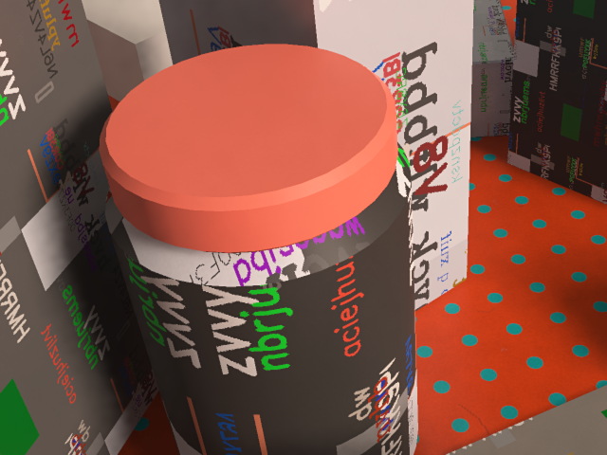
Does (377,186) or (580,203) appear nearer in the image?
(377,186)

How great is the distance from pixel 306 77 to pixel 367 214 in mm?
40

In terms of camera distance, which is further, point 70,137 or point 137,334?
point 137,334

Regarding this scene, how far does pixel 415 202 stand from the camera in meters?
0.28

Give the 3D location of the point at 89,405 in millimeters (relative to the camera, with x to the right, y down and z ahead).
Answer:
(-63, 53, 257)

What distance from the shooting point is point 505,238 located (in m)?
0.34

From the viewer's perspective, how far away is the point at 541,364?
29.0 centimetres

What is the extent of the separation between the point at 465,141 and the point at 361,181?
109 millimetres

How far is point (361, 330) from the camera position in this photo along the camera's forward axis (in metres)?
0.20

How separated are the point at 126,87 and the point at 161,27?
3.9cm

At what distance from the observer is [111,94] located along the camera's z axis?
45.6cm

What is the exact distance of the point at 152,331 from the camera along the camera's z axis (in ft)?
0.69

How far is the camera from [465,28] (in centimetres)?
25.7

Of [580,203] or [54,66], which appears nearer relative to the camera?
[54,66]

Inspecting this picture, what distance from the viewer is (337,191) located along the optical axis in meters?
0.18

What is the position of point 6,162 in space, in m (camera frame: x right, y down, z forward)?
(-0.070, -0.015, 0.206)

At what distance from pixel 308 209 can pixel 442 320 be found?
5.70 inches
